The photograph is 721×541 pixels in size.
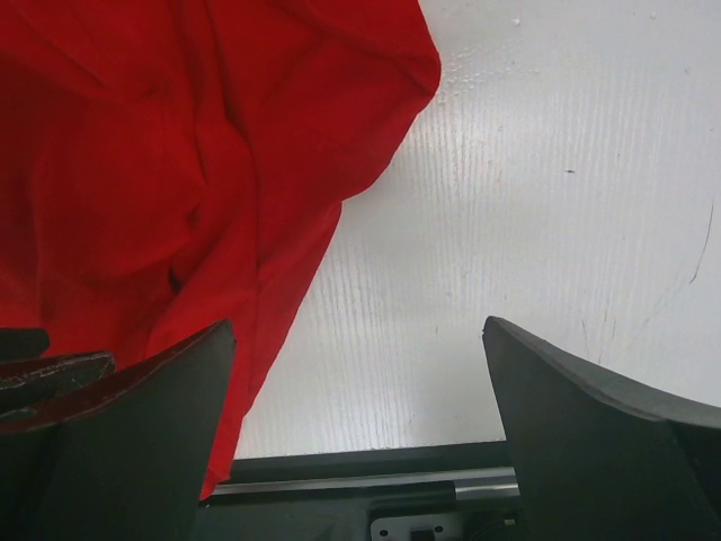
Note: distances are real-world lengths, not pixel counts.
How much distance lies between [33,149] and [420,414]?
267 mm

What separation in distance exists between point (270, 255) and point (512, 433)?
170 millimetres

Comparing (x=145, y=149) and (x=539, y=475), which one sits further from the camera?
(x=145, y=149)

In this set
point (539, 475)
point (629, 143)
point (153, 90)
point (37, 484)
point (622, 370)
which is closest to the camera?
point (37, 484)

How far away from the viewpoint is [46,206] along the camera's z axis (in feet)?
0.702

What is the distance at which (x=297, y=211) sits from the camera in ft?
0.807

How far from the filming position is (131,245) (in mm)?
217

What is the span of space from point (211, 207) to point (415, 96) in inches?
4.73

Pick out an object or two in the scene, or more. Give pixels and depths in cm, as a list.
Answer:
- dark rail [451,473]: 31.8 cm

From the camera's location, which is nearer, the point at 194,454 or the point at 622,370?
the point at 194,454

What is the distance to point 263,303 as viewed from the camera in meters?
0.262

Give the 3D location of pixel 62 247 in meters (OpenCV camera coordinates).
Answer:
(-0.148, -0.014, 0.215)

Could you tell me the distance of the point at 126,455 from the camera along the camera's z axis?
3.23 inches

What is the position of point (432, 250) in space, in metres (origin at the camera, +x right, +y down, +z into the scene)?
(0.042, -0.015, 0.261)

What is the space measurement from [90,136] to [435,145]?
0.572 ft

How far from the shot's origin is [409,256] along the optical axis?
262 mm

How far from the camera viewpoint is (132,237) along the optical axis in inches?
8.53

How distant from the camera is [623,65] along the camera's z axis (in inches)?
9.06
